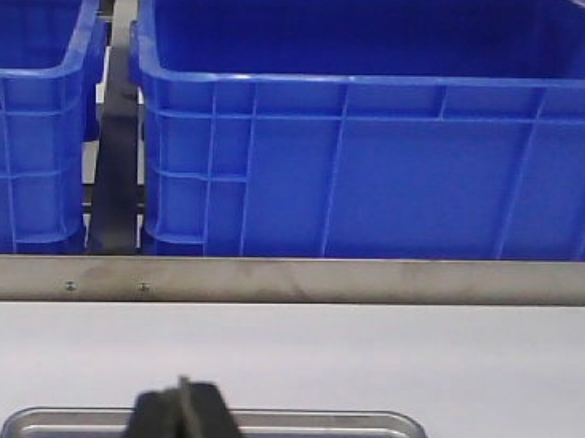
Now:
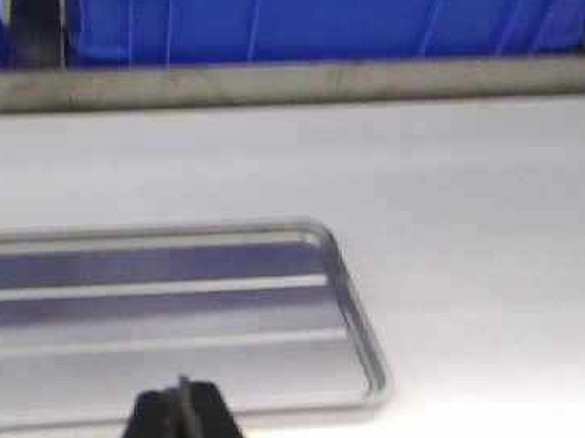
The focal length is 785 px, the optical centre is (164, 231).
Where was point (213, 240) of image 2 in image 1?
[291, 427]
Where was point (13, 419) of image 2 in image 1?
out of view
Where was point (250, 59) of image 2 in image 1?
[322, 253]
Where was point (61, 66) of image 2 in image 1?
[137, 252]
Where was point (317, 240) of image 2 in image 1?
[406, 435]
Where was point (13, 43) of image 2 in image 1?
[92, 229]
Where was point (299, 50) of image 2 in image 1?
[374, 245]
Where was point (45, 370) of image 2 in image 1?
out of view
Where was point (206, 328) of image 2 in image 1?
out of view
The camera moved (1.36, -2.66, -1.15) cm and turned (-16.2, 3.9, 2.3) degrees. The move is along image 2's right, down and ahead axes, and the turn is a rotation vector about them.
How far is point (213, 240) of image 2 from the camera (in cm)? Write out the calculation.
In image 1: (291, 427)
Lens distortion: small
Corrected for the turn = (291, 427) rotated by (16.2, -3.9, -2.3) degrees = (237, 196)
Disparity in y = 196 - 240 = -44 px
Pixels from centre = 196 - 231 = -35 px
Depth = (focal length * move down - pixels from centre * move ahead) / disparity = (785 * (-2.66) - (-35) * (-1.15)) / (-44) = (-2088.1 - 40.25) / (-44) = -2128.35 / (-44) = 48.4 cm
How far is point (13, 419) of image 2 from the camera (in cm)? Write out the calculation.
In image 1: out of view, so can't triangulate
Depth ≈ 37.9 cm
